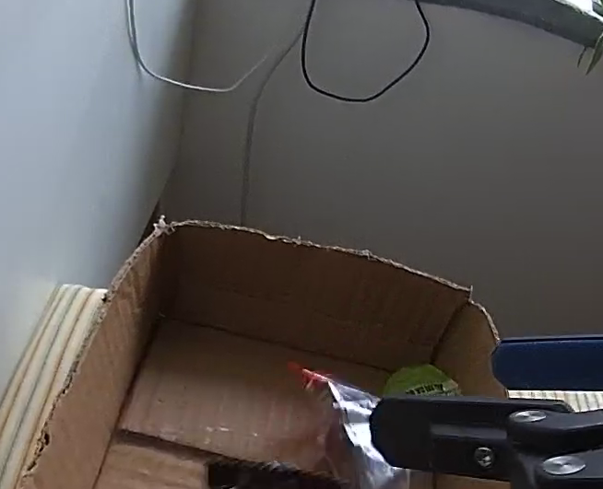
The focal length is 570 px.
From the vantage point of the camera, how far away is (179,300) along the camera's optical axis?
293 millimetres

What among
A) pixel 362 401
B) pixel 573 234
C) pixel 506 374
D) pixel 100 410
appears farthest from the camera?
pixel 573 234

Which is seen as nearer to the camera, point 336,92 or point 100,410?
point 100,410

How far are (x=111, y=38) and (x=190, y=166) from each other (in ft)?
1.19

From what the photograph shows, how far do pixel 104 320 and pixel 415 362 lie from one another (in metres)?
0.17

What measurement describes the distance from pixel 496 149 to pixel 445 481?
50.4 cm

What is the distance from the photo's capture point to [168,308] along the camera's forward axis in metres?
0.29

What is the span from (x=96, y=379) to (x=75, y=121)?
0.551ft

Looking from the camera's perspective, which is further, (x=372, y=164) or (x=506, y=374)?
(x=372, y=164)

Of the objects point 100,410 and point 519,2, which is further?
point 519,2

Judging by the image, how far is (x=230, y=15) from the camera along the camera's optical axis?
58.9 centimetres

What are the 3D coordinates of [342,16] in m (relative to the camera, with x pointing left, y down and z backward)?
(-0.047, -0.254, -0.585)

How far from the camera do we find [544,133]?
2.093 feet

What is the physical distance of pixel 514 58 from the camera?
0.59 m

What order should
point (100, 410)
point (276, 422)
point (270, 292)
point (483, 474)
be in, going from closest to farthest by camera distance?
point (483, 474) → point (100, 410) → point (276, 422) → point (270, 292)

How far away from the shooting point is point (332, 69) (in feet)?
2.03

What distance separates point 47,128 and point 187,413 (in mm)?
162

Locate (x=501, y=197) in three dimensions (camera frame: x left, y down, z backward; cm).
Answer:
(-25.1, -7.0, -69.1)

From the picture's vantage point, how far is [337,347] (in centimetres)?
29.9

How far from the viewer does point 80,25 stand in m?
0.28

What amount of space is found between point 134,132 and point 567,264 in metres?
0.59

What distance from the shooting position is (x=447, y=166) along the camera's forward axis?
0.68 metres

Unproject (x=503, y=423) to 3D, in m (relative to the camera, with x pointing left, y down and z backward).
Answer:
(-0.045, 0.037, -0.114)
